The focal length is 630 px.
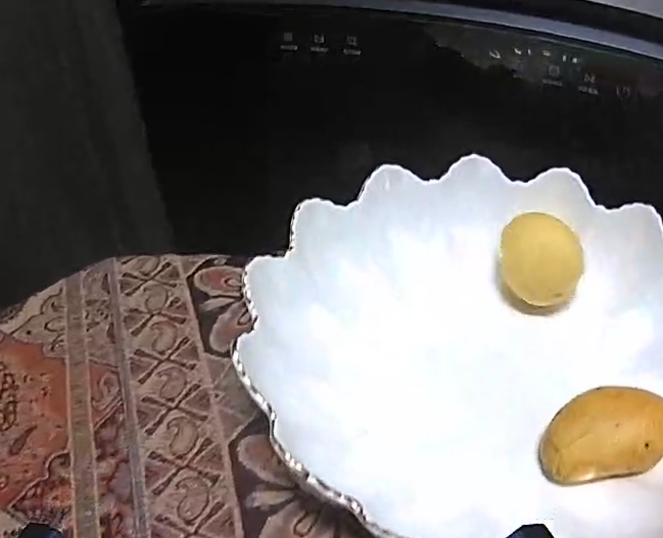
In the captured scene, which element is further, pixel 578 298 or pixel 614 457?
pixel 578 298

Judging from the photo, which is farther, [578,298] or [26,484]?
[578,298]

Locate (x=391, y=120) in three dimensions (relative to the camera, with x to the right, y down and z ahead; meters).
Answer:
(0.052, -0.128, 0.530)

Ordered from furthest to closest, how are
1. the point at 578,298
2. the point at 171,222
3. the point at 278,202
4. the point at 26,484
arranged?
the point at 171,222 > the point at 278,202 > the point at 578,298 > the point at 26,484

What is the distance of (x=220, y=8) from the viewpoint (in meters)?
0.51

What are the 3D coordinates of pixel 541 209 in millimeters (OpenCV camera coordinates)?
(142, -43, 410)

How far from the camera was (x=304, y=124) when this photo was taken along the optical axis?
56.2 centimetres

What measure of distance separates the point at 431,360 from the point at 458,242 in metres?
0.09

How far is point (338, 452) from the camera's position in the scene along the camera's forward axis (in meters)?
0.30

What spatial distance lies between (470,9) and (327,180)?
8.66 inches

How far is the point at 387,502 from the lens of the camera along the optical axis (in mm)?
283

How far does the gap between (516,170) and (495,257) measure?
145 mm

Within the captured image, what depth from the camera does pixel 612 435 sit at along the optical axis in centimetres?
28.6

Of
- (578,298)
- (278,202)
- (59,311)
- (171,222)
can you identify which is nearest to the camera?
(578,298)

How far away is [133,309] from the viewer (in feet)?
1.39

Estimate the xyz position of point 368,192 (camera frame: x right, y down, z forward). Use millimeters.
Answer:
(24, -50, 406)

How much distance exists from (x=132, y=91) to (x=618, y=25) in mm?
452

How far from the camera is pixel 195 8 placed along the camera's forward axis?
1.695ft

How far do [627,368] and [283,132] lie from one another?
368 mm

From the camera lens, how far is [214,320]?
1.354 feet

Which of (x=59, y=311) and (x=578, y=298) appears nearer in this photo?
(x=578, y=298)

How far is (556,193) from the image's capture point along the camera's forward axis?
0.41 meters

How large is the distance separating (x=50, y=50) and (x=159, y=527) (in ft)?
1.49
